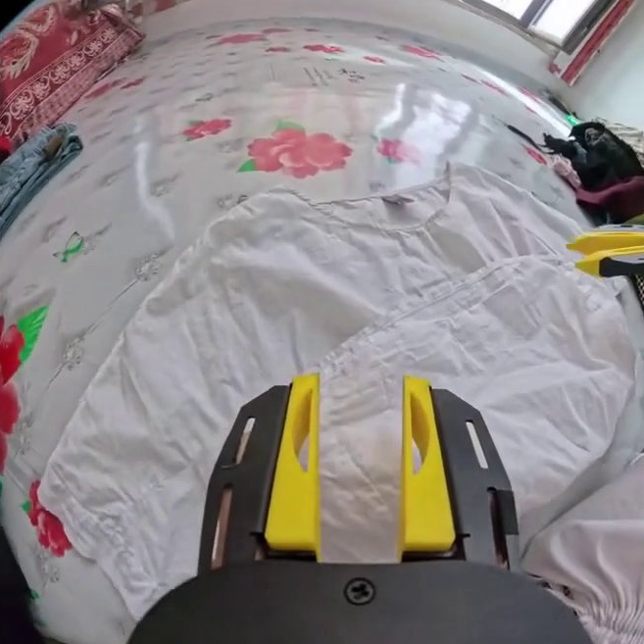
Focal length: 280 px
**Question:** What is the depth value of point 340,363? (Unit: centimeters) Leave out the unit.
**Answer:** 27.1

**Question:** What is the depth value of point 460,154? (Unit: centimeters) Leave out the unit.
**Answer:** 51.5

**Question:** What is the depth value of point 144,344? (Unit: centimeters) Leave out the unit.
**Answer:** 27.3

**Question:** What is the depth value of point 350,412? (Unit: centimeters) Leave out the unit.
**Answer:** 24.4

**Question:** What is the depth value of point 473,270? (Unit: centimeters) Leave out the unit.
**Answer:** 33.8

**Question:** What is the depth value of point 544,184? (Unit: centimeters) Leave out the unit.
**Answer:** 54.6

